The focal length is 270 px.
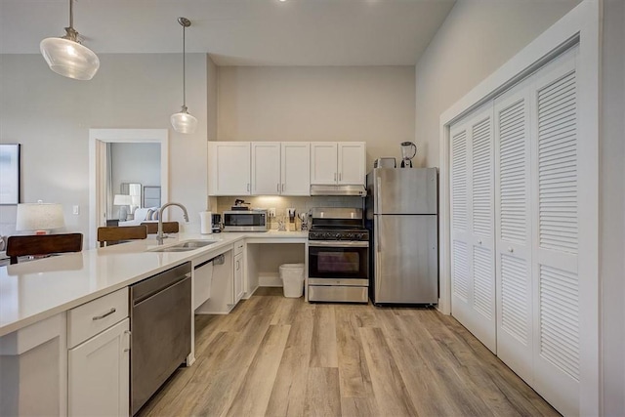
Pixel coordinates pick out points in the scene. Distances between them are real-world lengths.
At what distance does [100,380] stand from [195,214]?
8.89 feet

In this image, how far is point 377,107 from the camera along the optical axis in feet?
13.2

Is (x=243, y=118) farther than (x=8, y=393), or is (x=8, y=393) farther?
(x=243, y=118)

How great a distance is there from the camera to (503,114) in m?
2.05

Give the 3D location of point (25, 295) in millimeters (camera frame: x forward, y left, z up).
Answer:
(1059, 1113, -338)

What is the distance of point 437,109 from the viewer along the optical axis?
127 inches

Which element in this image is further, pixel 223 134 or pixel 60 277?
pixel 223 134

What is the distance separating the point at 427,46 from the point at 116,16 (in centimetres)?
361

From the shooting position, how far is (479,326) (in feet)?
7.80

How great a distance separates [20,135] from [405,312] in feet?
17.9

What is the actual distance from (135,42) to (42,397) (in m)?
3.91

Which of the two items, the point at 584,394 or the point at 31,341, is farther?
the point at 584,394

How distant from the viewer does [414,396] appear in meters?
1.68

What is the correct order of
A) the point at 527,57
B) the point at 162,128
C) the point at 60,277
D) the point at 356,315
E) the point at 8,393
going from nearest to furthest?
the point at 8,393 → the point at 60,277 → the point at 527,57 → the point at 356,315 → the point at 162,128

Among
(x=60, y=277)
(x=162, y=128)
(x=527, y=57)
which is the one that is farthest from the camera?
(x=162, y=128)

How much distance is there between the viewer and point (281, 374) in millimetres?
1904

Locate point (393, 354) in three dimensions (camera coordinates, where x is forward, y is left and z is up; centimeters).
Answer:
(216, -64, -116)

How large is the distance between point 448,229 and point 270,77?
320cm

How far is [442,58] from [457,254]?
216 centimetres

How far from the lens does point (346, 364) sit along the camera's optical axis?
203 centimetres

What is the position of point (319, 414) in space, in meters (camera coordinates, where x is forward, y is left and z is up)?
(1.54, -0.04, -1.16)

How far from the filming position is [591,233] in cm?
129

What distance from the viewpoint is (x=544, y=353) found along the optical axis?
64.7 inches
